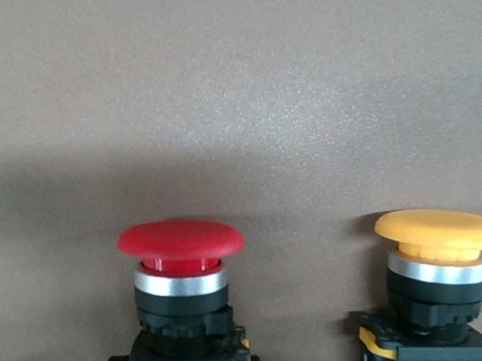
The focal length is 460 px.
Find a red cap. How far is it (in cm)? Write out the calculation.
Position in the image: (175, 247)
Opposite edges: (119, 249), (242, 249)
Size in pixels = 242 - 119 = 123 px
Physical size ~ 3.7 cm
Distance = focal length * physical size / size in pixels = 460 * 3.7 / 123 = 13.8 cm
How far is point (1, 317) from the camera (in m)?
0.160
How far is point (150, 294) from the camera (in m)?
0.134
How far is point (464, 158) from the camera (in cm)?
16.1
